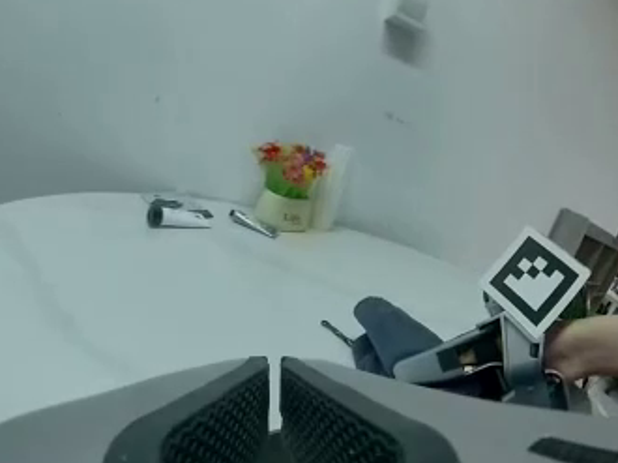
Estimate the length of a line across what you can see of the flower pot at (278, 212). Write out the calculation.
True size: about 12.9 cm
Opposite edges: (255, 206), (310, 218)
Size in pixels = sqrt((310 - 255)^2 + (218 - 206)^2) = 56 px
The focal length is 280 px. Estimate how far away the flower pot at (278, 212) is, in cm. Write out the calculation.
Distance = focal length * true size / size in pixels = 280 * 12.9 / 56 = 64.5 cm
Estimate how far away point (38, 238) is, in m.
0.38
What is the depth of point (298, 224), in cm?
64.3
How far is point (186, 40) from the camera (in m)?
0.56
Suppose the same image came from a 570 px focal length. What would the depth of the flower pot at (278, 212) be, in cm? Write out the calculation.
Distance = focal length * true size / size in pixels = 570 * 12.9 / 56 = 131.3 cm
